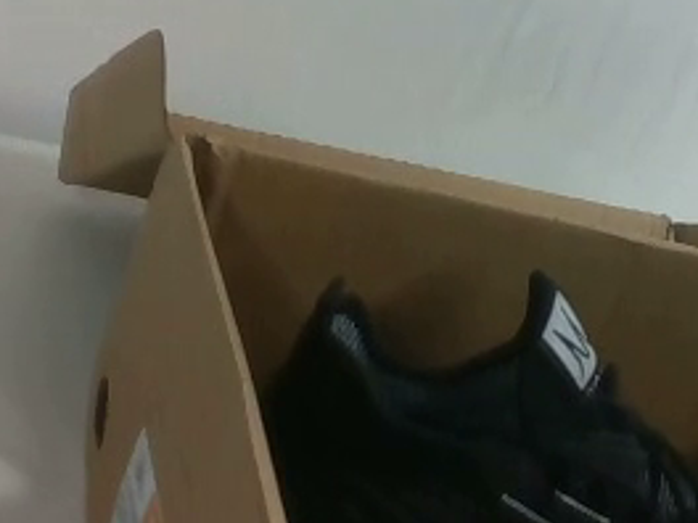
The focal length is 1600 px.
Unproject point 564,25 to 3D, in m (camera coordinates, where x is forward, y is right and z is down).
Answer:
(0.819, 0.111, -0.122)

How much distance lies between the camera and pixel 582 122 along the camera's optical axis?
85.8 cm

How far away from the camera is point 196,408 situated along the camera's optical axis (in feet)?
1.48

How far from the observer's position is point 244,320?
57.3 cm

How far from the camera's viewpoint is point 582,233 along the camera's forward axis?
58.9 cm

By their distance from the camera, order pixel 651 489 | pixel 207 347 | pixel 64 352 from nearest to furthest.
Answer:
1. pixel 207 347
2. pixel 651 489
3. pixel 64 352

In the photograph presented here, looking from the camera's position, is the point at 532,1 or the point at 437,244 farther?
the point at 532,1

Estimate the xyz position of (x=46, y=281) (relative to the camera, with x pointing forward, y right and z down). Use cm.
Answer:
(68.7, -12.6, 0.8)

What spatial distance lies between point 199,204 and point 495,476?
129mm

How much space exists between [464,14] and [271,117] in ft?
0.36

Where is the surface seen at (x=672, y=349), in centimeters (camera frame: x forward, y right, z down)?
(63.0, 12.9, 3.5)

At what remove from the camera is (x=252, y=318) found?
0.57 metres

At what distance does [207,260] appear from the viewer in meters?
0.47

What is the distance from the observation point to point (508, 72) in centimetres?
83.0

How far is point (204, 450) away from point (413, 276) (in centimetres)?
16.5

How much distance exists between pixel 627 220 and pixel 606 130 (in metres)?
0.06

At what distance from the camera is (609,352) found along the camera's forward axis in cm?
62.3

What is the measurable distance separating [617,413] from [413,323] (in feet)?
0.28

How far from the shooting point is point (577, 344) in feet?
1.78

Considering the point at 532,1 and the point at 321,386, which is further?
the point at 532,1

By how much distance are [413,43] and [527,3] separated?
0.06 m

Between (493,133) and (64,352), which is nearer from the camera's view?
(64,352)

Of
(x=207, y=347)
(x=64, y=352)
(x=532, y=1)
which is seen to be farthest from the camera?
(x=532, y=1)
